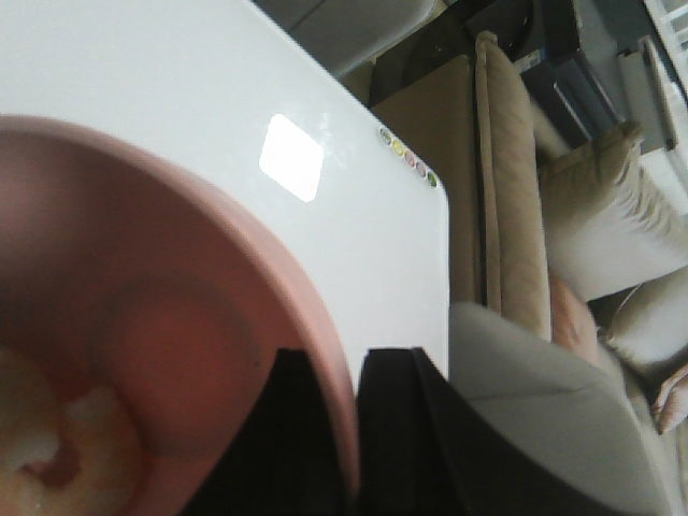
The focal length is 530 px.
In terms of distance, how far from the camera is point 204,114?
51.3 cm

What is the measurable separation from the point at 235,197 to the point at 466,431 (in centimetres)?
45.4

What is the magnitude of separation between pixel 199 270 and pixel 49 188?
42mm

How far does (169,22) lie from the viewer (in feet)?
1.687

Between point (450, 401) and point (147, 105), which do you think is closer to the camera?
point (450, 401)

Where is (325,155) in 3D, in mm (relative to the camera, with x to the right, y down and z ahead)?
(-19, -110, 644)

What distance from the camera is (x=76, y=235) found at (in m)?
0.145

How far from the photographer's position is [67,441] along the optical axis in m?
0.155

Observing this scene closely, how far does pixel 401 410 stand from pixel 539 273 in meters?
0.943

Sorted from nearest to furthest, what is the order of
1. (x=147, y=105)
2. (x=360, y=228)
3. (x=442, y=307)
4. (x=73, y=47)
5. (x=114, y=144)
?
(x=114, y=144) < (x=73, y=47) < (x=147, y=105) < (x=360, y=228) < (x=442, y=307)

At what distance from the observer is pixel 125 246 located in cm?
14.8

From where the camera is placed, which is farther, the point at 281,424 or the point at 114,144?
the point at 114,144

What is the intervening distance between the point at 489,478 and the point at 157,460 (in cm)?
11.9

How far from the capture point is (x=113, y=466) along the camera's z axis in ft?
0.509

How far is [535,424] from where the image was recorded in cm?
73.4

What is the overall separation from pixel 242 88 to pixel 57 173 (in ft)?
1.510

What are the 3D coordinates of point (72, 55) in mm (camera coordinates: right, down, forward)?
(-213, -151, 423)

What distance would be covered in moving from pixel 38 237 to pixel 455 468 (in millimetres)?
124

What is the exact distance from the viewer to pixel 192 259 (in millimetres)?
148

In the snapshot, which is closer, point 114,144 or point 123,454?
point 114,144

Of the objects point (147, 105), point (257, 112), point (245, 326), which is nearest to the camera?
point (245, 326)

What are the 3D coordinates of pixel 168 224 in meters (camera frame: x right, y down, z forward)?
(-0.046, -0.006, 0.140)

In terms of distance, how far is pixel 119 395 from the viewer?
0.163 metres
